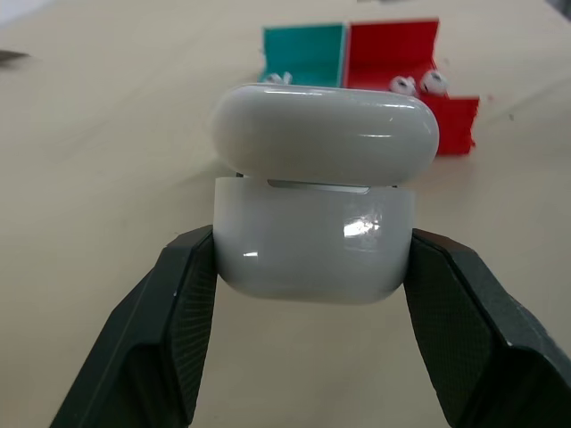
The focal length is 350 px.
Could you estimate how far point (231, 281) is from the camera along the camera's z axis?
88 millimetres

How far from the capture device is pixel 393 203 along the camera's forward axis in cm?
8.7

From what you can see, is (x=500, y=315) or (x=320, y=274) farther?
(x=320, y=274)

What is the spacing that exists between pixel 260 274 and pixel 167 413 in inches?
1.34

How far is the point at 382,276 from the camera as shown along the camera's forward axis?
84mm

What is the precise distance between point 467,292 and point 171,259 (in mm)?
60

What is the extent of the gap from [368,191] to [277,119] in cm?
2.8

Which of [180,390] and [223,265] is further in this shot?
[223,265]

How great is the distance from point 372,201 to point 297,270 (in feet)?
0.08

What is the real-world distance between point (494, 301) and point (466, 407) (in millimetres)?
21

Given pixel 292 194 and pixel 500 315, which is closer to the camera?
pixel 500 315

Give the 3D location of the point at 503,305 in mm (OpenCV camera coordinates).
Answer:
(39, 16, 62)

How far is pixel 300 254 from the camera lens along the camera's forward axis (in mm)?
83

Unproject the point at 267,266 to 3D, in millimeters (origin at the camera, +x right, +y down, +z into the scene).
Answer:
(-4, 12, 84)

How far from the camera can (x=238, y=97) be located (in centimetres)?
8.0

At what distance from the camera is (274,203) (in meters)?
0.09

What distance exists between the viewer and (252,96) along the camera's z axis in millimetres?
79

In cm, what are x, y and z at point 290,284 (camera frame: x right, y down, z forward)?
(0.1, 1.6, 8.4)

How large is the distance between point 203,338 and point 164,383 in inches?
0.75

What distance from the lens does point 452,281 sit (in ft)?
0.23

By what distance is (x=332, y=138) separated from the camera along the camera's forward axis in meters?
0.08
